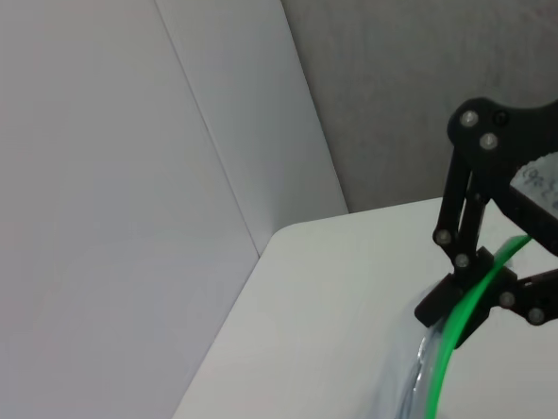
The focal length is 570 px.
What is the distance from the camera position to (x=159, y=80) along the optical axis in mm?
574

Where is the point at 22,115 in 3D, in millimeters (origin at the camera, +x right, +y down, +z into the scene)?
(-184, -67, 413)

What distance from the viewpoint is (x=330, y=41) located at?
911 millimetres

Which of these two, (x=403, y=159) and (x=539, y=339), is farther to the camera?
(x=403, y=159)

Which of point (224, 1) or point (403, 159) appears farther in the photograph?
point (403, 159)

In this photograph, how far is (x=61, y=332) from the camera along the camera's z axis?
0.417m

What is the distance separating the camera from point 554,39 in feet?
2.648

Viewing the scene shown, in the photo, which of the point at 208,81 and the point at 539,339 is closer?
the point at 539,339

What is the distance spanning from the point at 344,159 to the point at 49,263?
2.164 ft

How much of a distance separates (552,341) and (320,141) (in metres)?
0.608

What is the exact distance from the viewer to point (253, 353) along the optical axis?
55.0cm

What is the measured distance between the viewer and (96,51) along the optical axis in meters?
0.497

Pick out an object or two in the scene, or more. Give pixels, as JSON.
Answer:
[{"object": "zipper", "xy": [442, 360]}]

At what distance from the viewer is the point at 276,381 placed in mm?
504

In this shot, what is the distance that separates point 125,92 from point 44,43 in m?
0.092

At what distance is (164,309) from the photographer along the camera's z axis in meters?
0.528

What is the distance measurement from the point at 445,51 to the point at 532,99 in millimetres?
144

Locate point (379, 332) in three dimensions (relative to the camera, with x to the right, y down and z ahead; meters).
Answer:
(0.089, 0.110, 0.516)
